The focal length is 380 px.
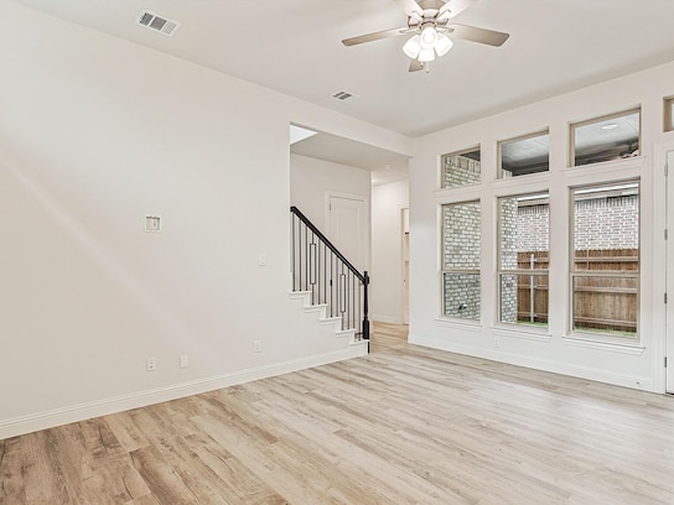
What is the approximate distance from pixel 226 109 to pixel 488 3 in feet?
8.52

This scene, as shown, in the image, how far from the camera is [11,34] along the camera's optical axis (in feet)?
9.55

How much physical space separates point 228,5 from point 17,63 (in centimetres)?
164

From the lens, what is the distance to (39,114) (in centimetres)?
300

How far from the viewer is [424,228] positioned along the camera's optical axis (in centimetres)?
580

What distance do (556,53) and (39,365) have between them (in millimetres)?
5082

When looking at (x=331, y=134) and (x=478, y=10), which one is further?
(x=331, y=134)

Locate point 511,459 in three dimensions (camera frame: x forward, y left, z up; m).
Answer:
(2.41, -1.12, -1.33)

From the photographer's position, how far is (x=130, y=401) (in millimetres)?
3355

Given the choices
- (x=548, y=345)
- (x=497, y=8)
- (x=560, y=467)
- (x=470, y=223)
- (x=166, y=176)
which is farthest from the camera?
(x=470, y=223)

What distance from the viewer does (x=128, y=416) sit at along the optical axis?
3196mm

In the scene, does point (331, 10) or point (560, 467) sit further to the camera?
point (331, 10)

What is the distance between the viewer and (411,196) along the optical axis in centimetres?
598

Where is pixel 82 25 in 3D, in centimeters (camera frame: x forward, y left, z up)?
(317, 207, 185)

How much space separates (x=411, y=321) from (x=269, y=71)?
402 cm

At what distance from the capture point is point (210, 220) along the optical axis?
3873 mm

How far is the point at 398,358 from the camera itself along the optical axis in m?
5.03

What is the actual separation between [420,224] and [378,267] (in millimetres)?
2599

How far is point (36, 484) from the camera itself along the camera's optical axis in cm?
224

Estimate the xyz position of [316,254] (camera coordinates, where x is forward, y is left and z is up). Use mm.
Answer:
(6123, 323, -30)

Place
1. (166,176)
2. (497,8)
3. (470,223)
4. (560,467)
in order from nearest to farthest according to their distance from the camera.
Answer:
1. (560,467)
2. (497,8)
3. (166,176)
4. (470,223)

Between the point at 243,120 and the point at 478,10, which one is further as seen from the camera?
the point at 243,120

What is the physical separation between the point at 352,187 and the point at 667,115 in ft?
14.4
